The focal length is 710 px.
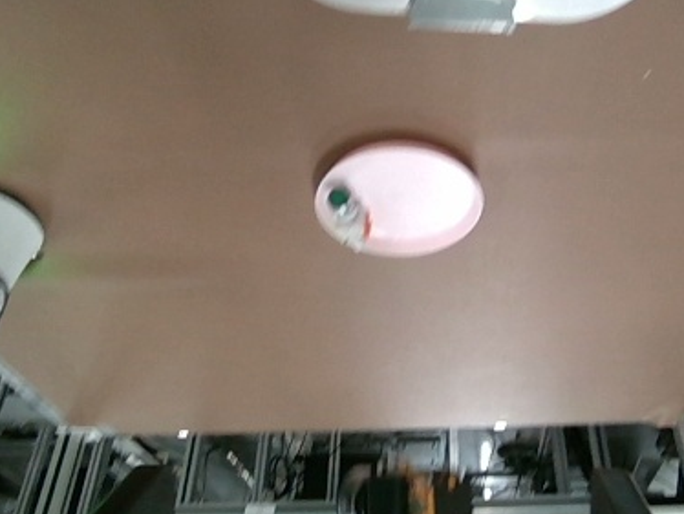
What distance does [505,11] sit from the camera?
41.3 centimetres

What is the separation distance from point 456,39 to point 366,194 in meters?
0.224

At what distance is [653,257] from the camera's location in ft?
2.823

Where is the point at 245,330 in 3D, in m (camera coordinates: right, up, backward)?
(-0.137, -0.106, -1.064)

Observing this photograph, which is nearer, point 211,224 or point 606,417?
point 211,224

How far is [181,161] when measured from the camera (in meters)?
0.768

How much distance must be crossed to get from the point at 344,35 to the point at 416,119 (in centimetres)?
12.0

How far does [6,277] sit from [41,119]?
19.4 cm

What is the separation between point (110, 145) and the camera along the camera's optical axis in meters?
0.756

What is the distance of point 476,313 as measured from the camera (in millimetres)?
996

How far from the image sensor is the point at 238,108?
2.304 feet

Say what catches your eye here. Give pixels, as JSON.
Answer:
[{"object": "held switch", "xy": [430, 511]}]

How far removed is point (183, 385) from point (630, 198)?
2.605 ft

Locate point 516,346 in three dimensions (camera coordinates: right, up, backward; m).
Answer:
(0.269, -0.137, -1.067)

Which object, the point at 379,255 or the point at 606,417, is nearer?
the point at 379,255

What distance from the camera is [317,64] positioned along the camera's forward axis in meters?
0.650

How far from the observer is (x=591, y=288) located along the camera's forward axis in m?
0.927

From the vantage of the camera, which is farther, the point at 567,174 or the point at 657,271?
the point at 657,271
